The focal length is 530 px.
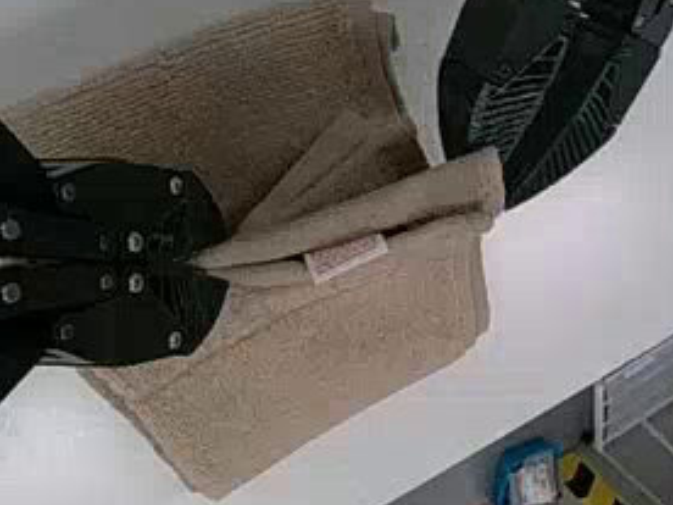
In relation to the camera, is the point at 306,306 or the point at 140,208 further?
the point at 306,306

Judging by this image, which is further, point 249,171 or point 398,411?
point 398,411

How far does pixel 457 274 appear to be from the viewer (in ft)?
0.881

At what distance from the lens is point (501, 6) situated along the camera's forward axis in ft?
0.502

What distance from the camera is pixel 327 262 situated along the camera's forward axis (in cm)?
17.9

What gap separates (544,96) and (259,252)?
0.387 feet

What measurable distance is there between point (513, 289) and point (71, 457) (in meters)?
0.272

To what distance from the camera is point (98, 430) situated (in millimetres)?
288

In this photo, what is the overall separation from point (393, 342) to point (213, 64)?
155 millimetres

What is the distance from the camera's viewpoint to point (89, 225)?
14.9 cm

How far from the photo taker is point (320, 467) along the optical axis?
0.356 meters

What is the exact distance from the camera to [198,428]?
0.256 m

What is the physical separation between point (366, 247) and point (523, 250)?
0.189 metres

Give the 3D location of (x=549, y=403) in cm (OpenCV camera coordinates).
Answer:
(17.6, 12.5, 41.5)

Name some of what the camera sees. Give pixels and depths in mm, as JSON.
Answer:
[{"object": "little pale label", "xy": [347, 257], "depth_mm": 179}]

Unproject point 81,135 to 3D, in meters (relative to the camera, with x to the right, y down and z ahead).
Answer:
(-0.097, -0.045, 0.217)

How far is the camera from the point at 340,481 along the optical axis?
36.8cm

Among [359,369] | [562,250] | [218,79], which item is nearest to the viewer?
[218,79]
